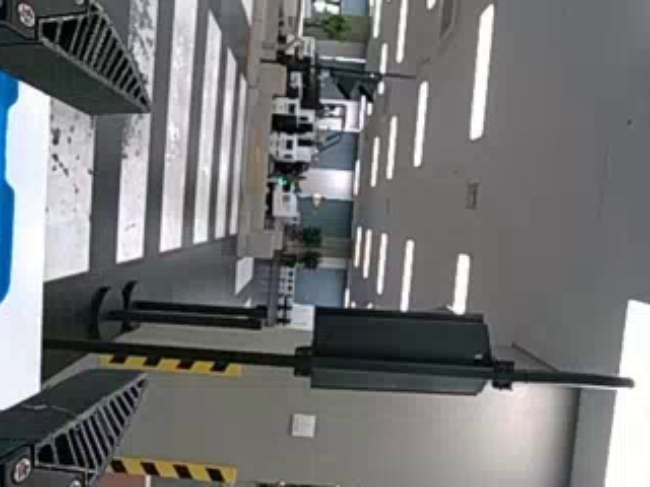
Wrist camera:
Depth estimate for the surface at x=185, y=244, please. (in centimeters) 397 centimeters.
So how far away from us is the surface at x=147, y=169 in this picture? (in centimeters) 288 centimeters.
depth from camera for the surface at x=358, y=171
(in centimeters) 1192 centimeters.
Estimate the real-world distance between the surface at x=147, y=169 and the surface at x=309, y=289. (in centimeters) 1023 centimeters.
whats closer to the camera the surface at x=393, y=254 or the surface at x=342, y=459 The surface at x=342, y=459.
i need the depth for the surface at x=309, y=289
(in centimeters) 1292 centimeters.
